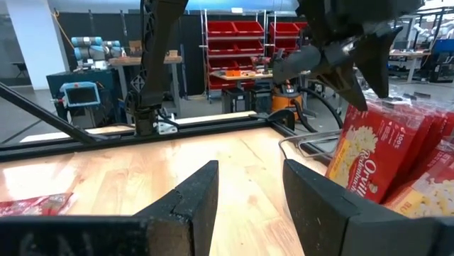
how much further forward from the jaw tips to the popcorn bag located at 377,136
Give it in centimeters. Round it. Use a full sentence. For the fingertips to be even with the popcorn bag located at 377,136, the arm must advance 17 centimeters.
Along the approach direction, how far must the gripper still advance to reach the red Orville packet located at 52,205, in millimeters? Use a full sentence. For the fingertips to be even with the red Orville packet located at 52,205, the arm must advance 196 millimeters.
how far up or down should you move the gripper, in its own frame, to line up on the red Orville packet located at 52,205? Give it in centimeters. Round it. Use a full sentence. The up/down offset of the red Orville packet located at 52,205 from the tool axis, in the end effector's frame, is 18 centimeters down.
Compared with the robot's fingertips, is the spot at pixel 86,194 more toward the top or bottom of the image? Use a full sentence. The spot at pixel 86,194 is nearer the bottom of the image than the robot's fingertips.
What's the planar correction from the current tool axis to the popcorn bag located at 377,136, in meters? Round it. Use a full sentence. Aligning the claw with the popcorn bag located at 377,136 in the tool frame takes 0.18 meters to the right and 0.05 meters down.
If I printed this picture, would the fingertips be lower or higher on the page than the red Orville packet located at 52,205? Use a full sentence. The fingertips are higher in the picture.
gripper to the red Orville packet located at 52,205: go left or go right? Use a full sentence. The side of the gripper that the red Orville packet located at 52,205 is on is the left.
